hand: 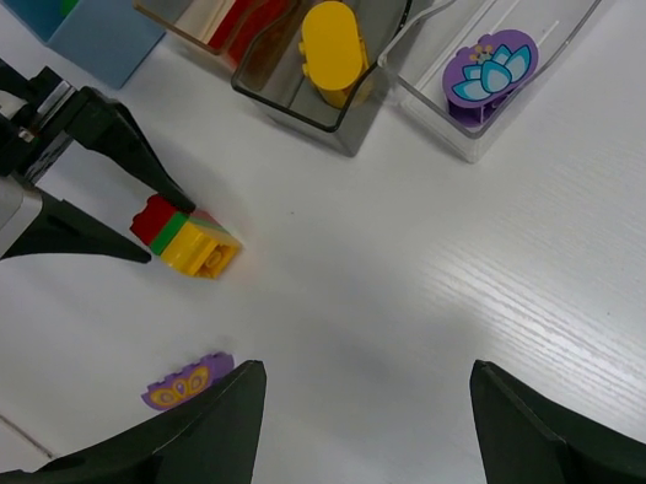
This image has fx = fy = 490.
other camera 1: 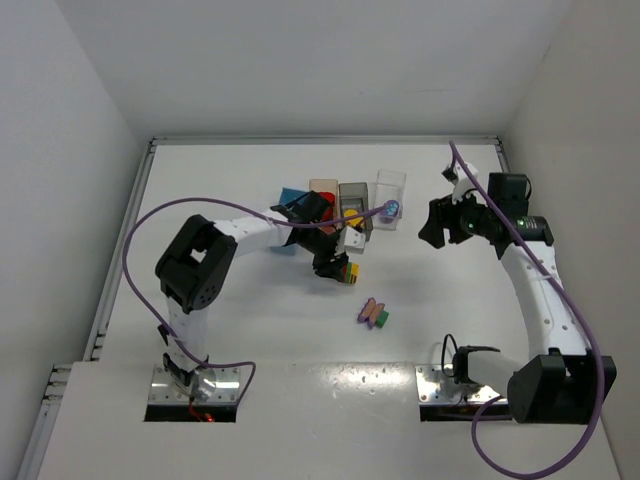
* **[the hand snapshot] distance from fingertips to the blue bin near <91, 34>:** 348mm.
